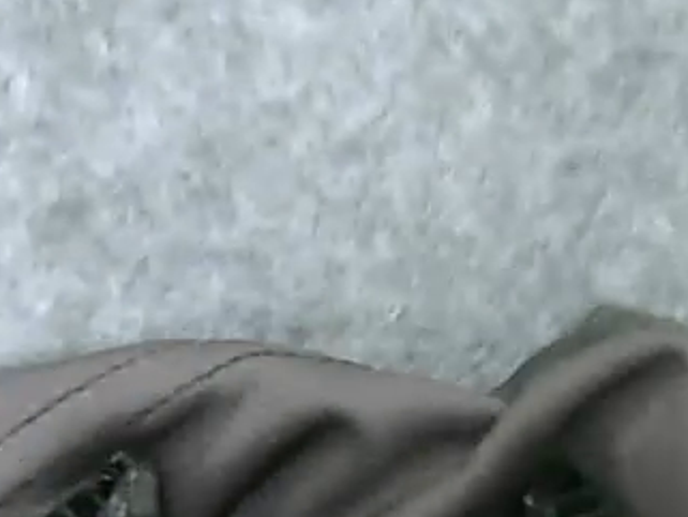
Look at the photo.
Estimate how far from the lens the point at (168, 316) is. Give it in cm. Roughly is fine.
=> 12 centimetres
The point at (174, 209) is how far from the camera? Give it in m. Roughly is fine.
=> 0.12 metres
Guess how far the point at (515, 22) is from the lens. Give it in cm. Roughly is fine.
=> 14 centimetres
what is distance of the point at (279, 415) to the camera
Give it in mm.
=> 122 millimetres
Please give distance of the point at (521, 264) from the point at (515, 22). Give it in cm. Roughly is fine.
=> 3 centimetres
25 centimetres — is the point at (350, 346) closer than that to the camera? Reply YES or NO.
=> YES
